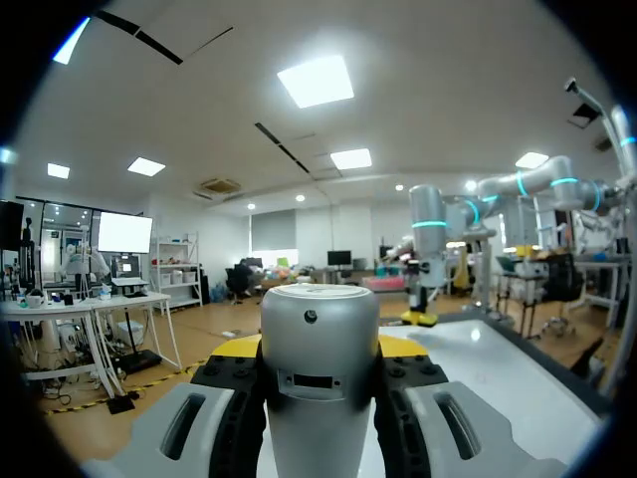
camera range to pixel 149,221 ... 5.1 ft
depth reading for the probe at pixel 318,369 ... 0.2 ft
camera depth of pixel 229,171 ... 11.0 ft
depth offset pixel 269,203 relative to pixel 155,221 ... 5.2 ft
